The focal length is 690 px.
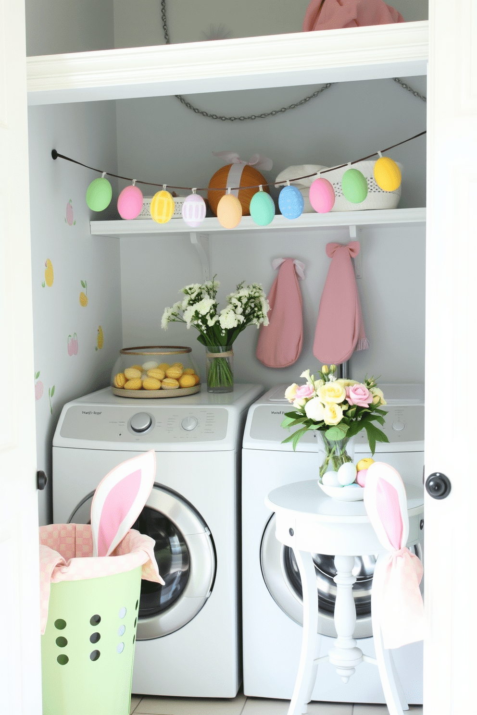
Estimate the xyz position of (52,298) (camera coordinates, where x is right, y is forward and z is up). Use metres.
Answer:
(-0.66, 2.44, 0.21)

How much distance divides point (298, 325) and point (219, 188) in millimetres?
828

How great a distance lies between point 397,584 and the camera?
1.58 metres

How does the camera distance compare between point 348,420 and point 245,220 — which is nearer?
point 348,420

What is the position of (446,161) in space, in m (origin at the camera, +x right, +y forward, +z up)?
(0.42, 1.38, 0.39)

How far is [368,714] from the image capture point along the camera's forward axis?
7.38ft

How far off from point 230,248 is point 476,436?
1822 millimetres

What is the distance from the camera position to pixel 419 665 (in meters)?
2.23

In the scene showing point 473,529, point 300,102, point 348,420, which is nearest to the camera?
point 473,529

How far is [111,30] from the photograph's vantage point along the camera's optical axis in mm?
3033

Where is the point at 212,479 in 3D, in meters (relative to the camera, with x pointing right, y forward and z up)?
(-0.09, 2.28, -0.40)

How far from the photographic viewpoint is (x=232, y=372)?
9.70 ft

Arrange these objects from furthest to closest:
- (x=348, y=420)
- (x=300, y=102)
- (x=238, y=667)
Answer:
(x=300, y=102) → (x=238, y=667) → (x=348, y=420)

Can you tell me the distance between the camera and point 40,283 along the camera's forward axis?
2346 millimetres

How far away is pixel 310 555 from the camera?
2.03m

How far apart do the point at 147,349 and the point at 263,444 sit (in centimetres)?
71

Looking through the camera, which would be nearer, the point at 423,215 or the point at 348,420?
the point at 348,420

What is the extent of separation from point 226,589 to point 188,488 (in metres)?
0.36

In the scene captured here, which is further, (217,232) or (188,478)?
(217,232)

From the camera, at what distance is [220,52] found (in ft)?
5.08

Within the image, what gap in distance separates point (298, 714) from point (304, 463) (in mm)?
741

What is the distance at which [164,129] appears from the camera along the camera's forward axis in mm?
3053

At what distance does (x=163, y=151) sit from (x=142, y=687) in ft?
7.11
